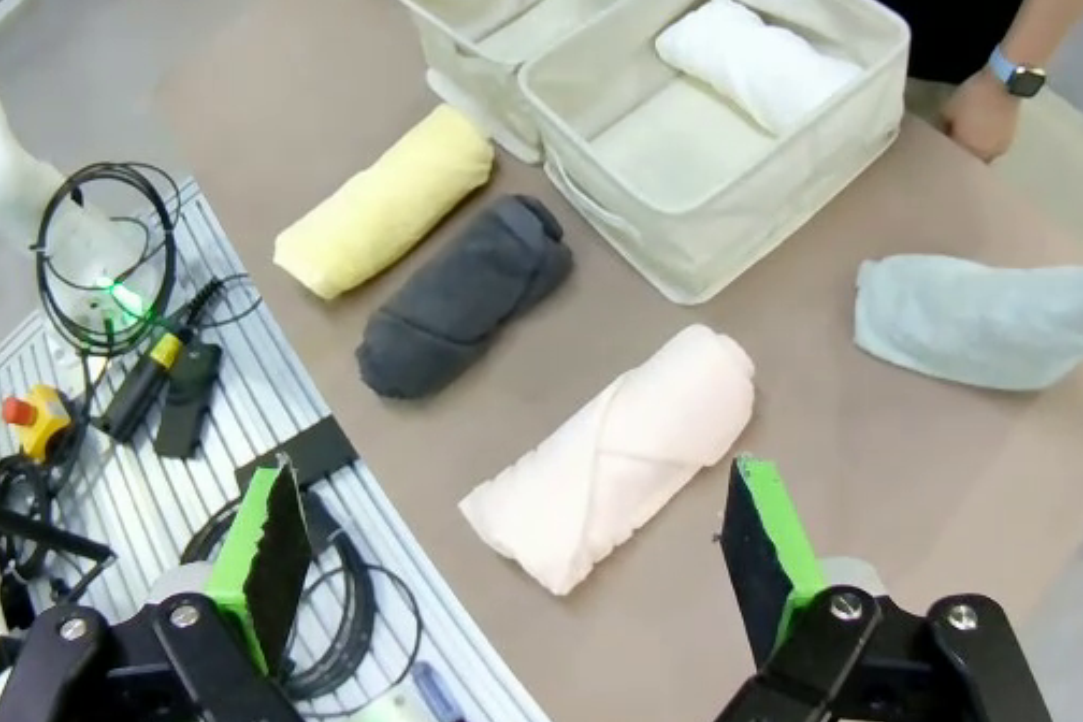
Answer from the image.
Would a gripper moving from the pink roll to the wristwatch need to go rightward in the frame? yes
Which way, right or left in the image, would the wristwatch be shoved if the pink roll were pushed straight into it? right
